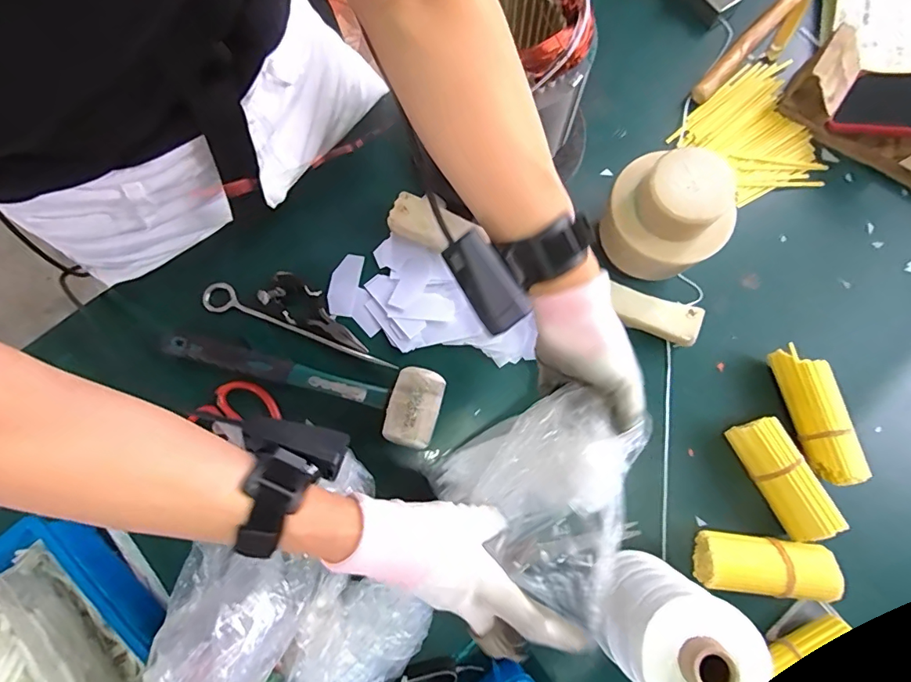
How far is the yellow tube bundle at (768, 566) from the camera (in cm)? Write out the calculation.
Edge pixels: (692, 557), (843, 576)
Physical size ≈ 13.7 cm
Size in the image = √((843 - 692)² + (576 - 557)²) = 152 px
Focal length ≈ 480 px
Distance = focal length × physical size / size in the image = 480 × 13.7 / 152 = 43.3 cm
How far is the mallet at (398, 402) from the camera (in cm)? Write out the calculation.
Edge pixels: (161, 346), (438, 414)
Physical size ≈ 28.2 cm
Size in the image = √((438 - 161)² + (414 - 346)²) = 285 px
Distance = focal length × physical size / size in the image = 480 × 28.2 / 285 = 47.5 cm
